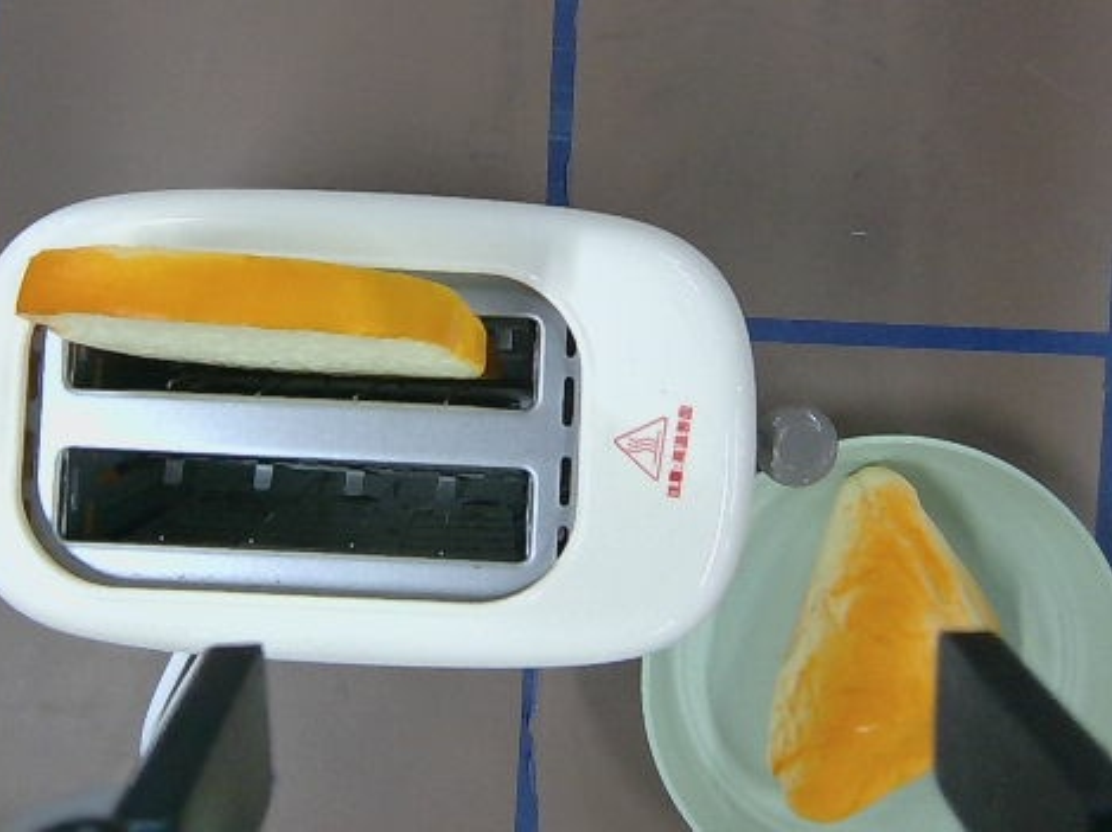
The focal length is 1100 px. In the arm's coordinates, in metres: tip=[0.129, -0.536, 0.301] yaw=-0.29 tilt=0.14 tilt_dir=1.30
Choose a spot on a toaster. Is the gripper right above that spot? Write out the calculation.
Toaster: pixel (541, 510)
Going straight down, the gripper lands at: (559, 488)
Gap right in the image ≈ -0.005 m
Gap up in the image ≈ -0.007 m
Image right, in the arm's axes = (cos(yaw), sin(yaw)) = (cos(-0.29), sin(-0.29)) = (0.958, -0.286)
Image up, in the arm's axes = (-sin(yaw), cos(yaw)) = (0.286, 0.958)
Move = gap right × image right + gap up × image up = -0.005 × (0.958, -0.286) + (-0.007) × (0.286, 0.958) = (-0.007, -0.005) m
Goal = tip + move = (0.129, -0.536) + (-0.007, -0.005) = (0.122, -0.541) m
Length of the move = √((-0.007)² + (-0.005)²) = 0.009 m
Lined up (within 0.02 m)? 0.009 < 0.02, so yes
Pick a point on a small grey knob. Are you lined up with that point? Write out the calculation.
Small grey knob: pixel (800, 442)
Going straight down, the gripper lands at: (559, 488)
Gap right in the image ≈ 0.071 m
Gap up in the image ≈ 0.009 m
Image right, in the arm's axes = (cos(yaw), sin(yaw)) = (cos(-0.29), sin(-0.29)) = (0.958, -0.286)
Image up, in the arm's axes = (-sin(yaw), cos(yaw)) = (0.286, 0.958)
Move = gap right × image right + gap up × image up = 0.071 × (0.958, -0.286) + 0.009 × (0.286, 0.958) = (0.071, -0.012) m
Goal = tip + move = (0.129, -0.536) + (0.071, -0.012) = (0.200, -0.548) m
Length of the move = √(0.071² + (-0.012)²) = 0.072 m
Lined up (within 0.02 m)? 0.072 ≥ 0.02, so no
